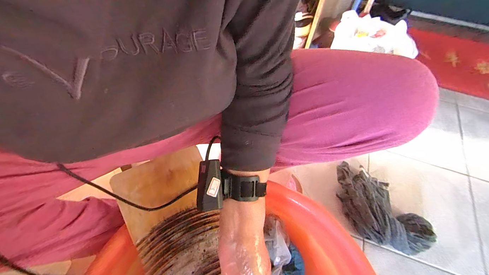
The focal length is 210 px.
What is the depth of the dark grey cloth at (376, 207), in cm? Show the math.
Edge pixels: (336, 166), (425, 251)
True span ≈ 34.4 cm
Span in pixels = √((425 − 336)² + (251 − 166)²) = 123 px
Depth = focal length × true span ÷ span in pixels = 210 × 34.4 ÷ 123 = 58.7 cm
